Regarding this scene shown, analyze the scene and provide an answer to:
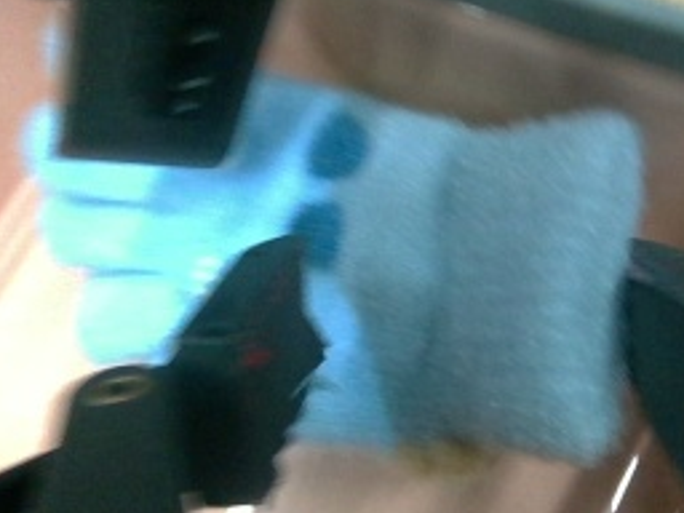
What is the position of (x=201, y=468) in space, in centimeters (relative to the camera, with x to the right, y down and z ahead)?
(-1.8, 2.7, 7.6)

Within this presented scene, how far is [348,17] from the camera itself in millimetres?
141

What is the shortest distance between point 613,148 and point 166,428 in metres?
0.083

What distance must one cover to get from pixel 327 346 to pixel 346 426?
0.059 ft

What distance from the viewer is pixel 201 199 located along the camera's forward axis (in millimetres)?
128

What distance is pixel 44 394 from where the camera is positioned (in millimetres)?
210

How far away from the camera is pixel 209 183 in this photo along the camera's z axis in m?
0.128

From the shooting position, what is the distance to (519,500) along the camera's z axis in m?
0.149

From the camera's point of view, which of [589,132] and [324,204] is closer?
[589,132]

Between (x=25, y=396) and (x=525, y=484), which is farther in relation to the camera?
(x=25, y=396)

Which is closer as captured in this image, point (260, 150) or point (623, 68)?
point (623, 68)

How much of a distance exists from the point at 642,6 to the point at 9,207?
0.232 meters

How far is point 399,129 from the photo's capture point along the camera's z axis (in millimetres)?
117

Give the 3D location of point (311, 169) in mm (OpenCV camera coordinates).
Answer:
(-6, -18, 121)

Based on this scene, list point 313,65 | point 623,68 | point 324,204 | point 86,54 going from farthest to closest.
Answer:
1. point 313,65
2. point 324,204
3. point 623,68
4. point 86,54

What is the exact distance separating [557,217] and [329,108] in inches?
2.07

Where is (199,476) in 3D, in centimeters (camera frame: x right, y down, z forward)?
(-1.8, 2.8, 7.6)

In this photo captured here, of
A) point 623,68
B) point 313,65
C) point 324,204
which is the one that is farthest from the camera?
point 313,65

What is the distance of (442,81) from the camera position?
139 mm

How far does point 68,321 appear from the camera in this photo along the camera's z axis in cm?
21.6

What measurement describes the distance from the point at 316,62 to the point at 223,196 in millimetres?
66

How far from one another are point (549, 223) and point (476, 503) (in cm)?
9.2

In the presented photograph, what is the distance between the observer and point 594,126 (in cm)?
9.9
